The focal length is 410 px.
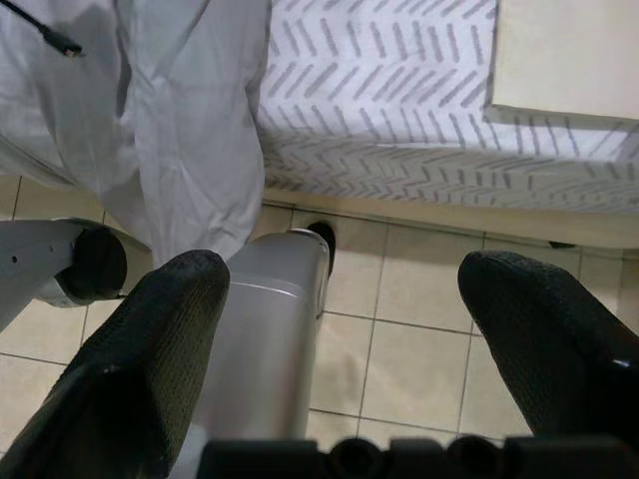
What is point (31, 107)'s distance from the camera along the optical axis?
1.103 feet

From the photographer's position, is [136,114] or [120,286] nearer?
[136,114]

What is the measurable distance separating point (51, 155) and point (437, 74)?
1.190 feet

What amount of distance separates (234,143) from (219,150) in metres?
0.013

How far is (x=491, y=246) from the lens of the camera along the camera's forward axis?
2.440ft

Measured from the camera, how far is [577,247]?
741 millimetres

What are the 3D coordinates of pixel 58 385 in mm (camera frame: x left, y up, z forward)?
(37, -21, 57)

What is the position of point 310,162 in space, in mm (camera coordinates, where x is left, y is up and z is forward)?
(12, 77, 423)

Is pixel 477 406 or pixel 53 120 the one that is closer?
pixel 53 120

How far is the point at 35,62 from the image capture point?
320mm

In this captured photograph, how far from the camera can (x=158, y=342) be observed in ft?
0.206

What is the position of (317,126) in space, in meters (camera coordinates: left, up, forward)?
(0.004, 0.097, 0.356)

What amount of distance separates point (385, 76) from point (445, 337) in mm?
551

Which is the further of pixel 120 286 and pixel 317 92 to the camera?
pixel 120 286

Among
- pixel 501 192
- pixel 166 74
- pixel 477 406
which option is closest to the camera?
pixel 166 74

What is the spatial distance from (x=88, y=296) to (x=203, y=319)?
1.354 feet

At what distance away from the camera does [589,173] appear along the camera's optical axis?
0.360 metres

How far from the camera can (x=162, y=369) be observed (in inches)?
2.51

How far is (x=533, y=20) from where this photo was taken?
0.326 meters

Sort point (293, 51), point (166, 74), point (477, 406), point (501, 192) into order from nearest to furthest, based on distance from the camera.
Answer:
point (166, 74), point (293, 51), point (501, 192), point (477, 406)

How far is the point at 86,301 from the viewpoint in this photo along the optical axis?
436mm

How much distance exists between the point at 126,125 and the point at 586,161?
40.0 centimetres

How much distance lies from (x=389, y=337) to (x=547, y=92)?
527 mm
